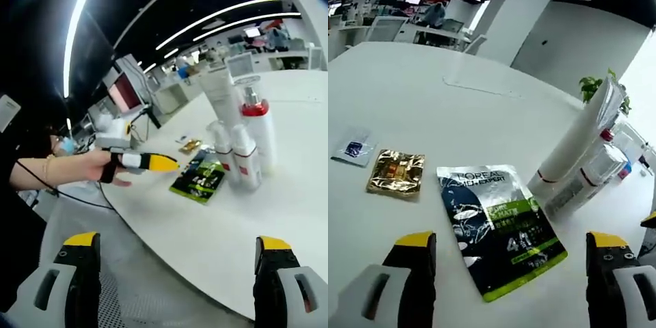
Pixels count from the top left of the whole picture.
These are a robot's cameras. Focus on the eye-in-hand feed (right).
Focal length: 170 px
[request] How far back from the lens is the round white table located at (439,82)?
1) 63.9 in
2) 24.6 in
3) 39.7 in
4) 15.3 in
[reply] 4)
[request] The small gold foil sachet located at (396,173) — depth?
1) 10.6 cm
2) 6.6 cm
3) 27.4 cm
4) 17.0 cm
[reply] 4)
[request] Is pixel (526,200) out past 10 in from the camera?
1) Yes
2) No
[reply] 2)
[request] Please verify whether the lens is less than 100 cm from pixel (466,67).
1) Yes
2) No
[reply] 1)
